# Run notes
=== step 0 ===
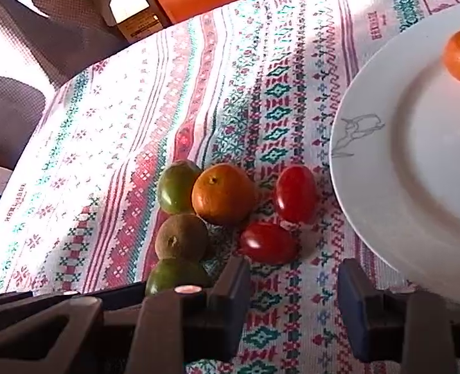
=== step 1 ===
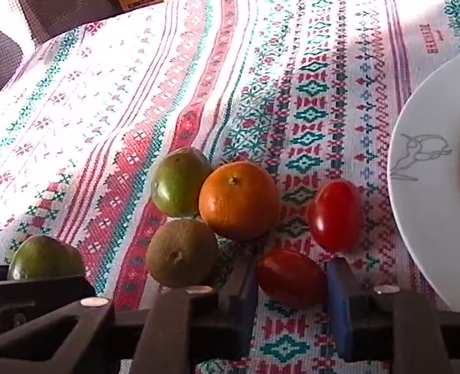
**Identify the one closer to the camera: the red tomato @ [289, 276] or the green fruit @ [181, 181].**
The red tomato

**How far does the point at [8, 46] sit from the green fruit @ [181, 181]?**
Approximately 0.450 metres

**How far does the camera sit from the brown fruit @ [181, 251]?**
Approximately 0.176 metres

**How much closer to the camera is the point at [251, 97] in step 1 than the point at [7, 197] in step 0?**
0.140 metres

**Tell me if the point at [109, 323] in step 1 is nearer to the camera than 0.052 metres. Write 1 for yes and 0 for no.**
0

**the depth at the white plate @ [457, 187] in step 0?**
Approximately 0.192 metres

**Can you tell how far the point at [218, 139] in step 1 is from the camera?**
Approximately 0.247 metres

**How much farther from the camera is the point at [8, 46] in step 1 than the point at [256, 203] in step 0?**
0.278 metres

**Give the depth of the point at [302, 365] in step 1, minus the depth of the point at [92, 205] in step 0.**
-0.170 metres

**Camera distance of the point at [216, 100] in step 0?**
Approximately 0.332 metres

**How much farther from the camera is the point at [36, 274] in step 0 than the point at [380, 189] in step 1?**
0.109 metres

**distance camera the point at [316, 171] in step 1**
Approximately 0.213 metres

